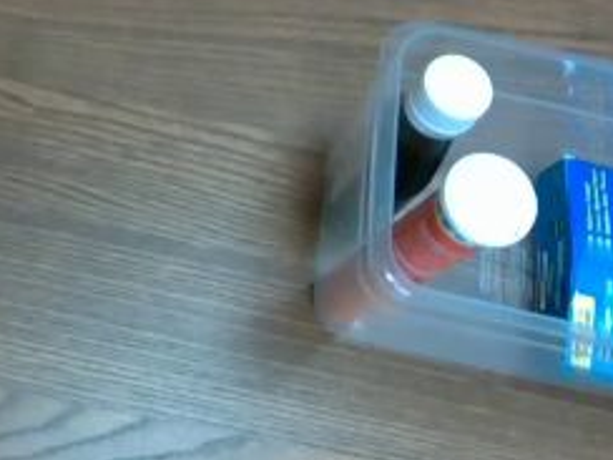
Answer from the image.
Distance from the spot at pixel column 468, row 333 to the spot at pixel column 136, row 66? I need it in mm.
It's about 218 millimetres.

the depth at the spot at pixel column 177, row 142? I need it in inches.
About 17.0 inches.

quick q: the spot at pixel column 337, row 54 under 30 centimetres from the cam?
Nope

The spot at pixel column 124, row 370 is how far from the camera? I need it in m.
0.380 metres from the camera.

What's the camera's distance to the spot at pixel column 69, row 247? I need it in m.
The spot at pixel column 69, row 247 sits about 0.391 metres away.

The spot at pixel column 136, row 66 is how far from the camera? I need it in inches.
The spot at pixel column 136, row 66 sits about 17.3 inches away.

